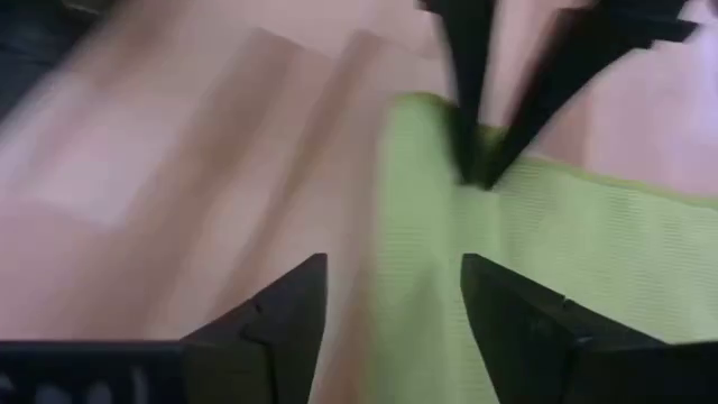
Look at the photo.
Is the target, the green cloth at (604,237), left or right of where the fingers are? right
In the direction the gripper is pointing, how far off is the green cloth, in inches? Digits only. 2.3
